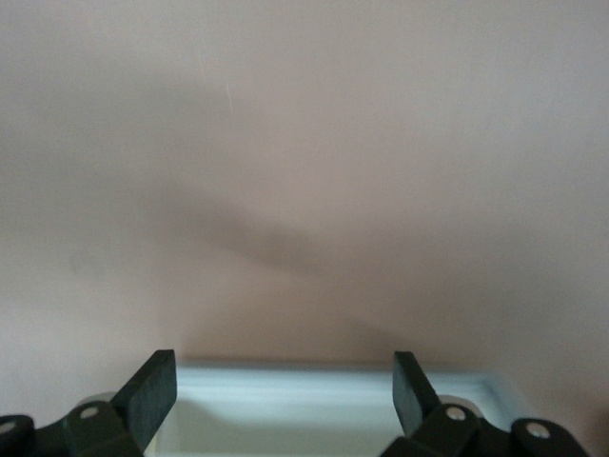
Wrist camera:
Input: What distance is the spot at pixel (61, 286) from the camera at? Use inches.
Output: 11.6 inches
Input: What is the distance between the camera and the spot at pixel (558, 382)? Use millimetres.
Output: 305 millimetres
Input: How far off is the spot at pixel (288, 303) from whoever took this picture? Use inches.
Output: 11.5 inches
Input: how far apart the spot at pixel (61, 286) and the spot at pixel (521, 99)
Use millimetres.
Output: 366 millimetres
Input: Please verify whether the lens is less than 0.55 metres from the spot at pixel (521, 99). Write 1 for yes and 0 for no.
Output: 1
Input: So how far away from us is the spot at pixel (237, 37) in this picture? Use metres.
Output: 0.232 metres
